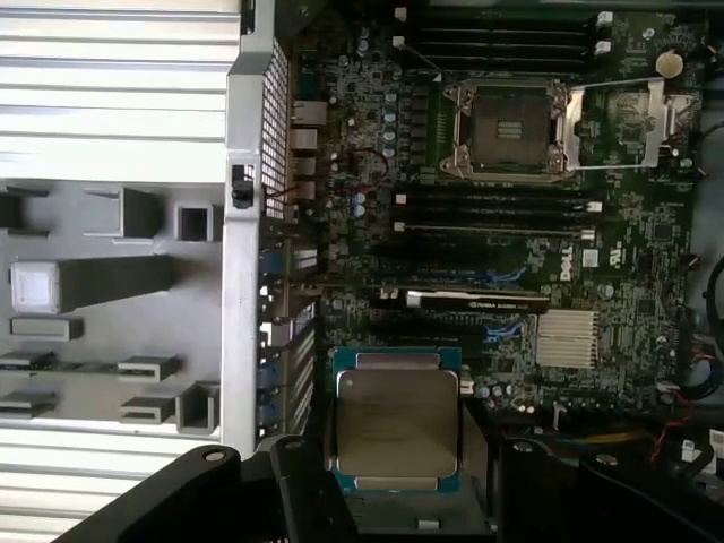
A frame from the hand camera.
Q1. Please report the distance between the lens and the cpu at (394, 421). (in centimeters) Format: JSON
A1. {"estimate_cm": 15.7}

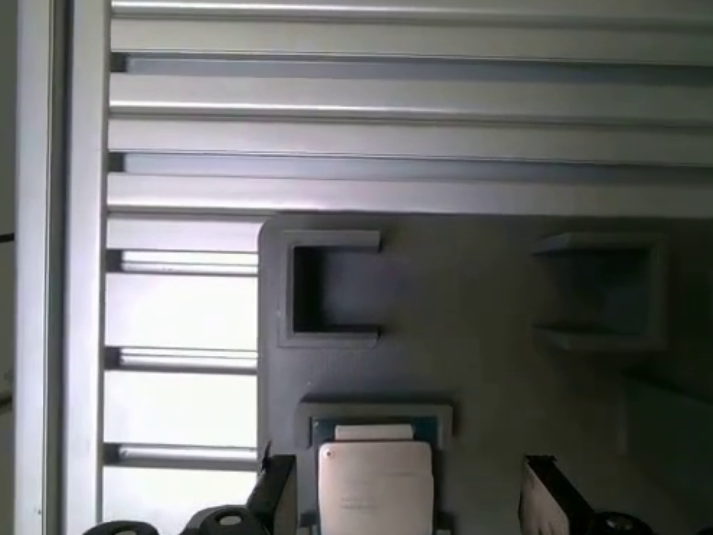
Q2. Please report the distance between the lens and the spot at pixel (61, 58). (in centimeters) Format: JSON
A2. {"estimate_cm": 23.7}

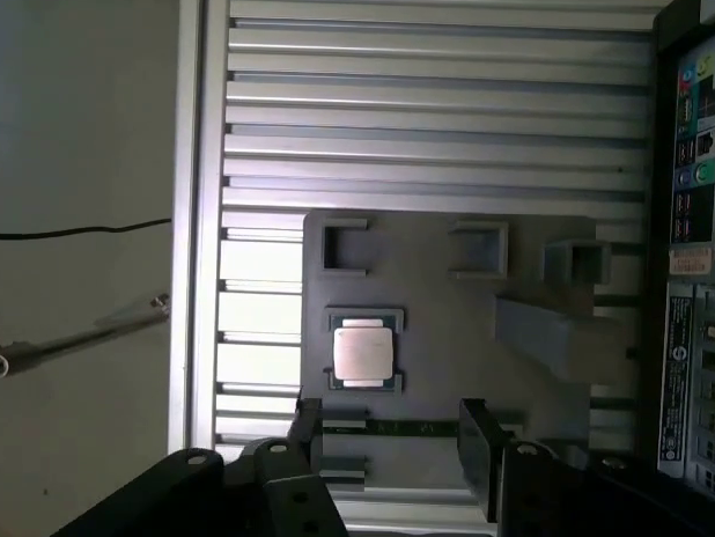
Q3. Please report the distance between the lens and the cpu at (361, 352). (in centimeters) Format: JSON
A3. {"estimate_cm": 32.6}

